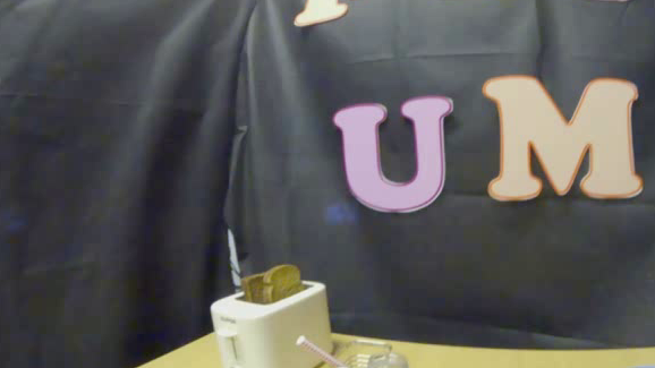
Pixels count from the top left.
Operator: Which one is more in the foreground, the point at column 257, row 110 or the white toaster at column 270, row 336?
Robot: the white toaster at column 270, row 336
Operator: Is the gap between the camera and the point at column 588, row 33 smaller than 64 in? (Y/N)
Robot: Y
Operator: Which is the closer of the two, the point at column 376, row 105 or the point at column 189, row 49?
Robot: the point at column 376, row 105
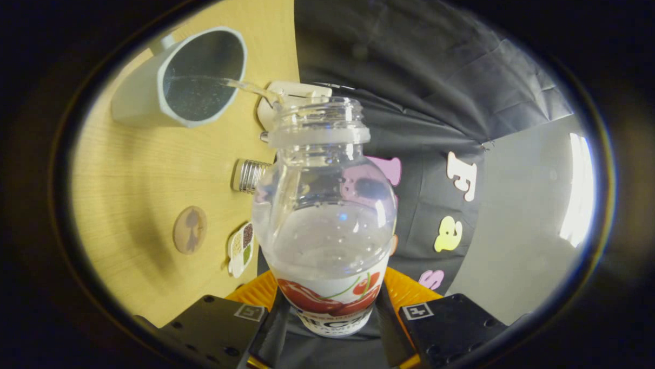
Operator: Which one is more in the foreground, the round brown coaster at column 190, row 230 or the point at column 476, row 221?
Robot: the round brown coaster at column 190, row 230
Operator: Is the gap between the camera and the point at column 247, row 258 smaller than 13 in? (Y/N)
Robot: N
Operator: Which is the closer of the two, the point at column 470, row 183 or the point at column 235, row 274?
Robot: the point at column 235, row 274
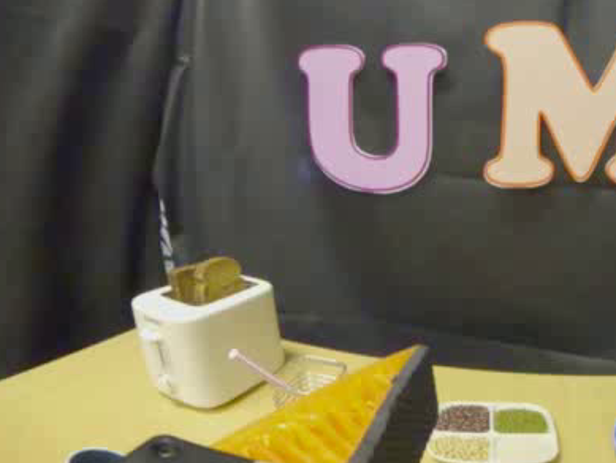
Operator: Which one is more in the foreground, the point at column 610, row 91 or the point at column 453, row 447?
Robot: the point at column 453, row 447
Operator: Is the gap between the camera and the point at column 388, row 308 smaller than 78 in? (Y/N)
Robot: Y
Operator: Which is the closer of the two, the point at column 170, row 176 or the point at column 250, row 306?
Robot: the point at column 250, row 306
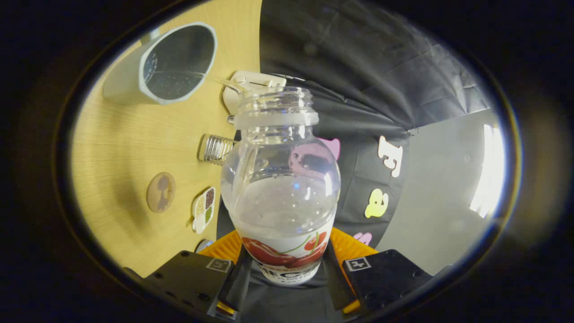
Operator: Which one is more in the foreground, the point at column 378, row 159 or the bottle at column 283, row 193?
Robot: the bottle at column 283, row 193
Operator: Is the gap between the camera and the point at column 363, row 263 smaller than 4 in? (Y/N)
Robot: Y
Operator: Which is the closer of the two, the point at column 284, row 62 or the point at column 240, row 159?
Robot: the point at column 240, row 159
